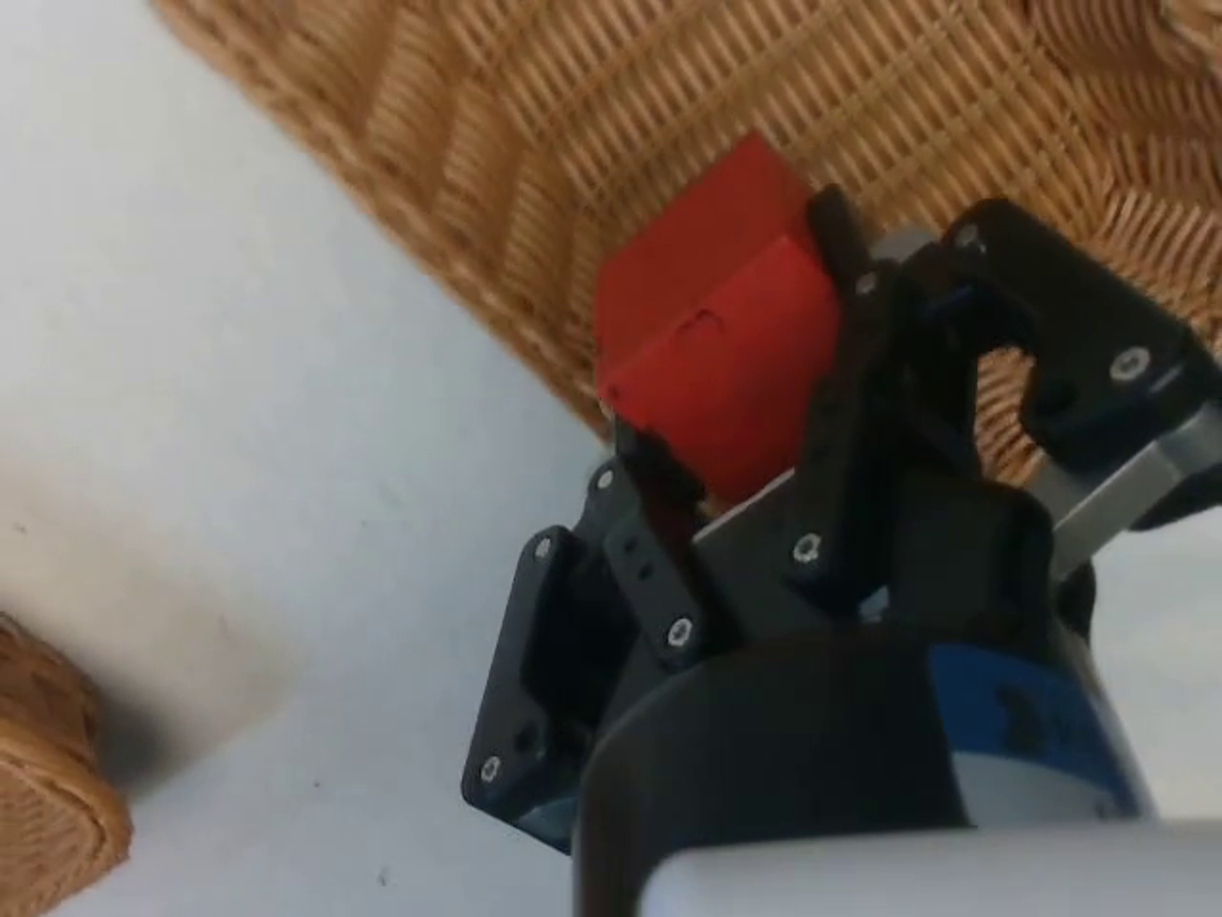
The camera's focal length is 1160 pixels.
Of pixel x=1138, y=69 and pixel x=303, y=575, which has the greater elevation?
Pixel x=1138, y=69.
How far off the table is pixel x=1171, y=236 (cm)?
~3 cm.
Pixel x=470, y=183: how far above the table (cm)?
~4 cm.
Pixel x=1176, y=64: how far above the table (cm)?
~5 cm.
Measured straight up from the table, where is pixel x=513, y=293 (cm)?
~6 cm.
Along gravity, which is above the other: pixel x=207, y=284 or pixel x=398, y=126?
Pixel x=398, y=126.
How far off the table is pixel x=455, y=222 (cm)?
~6 cm.
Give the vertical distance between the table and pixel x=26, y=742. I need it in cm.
~6 cm.
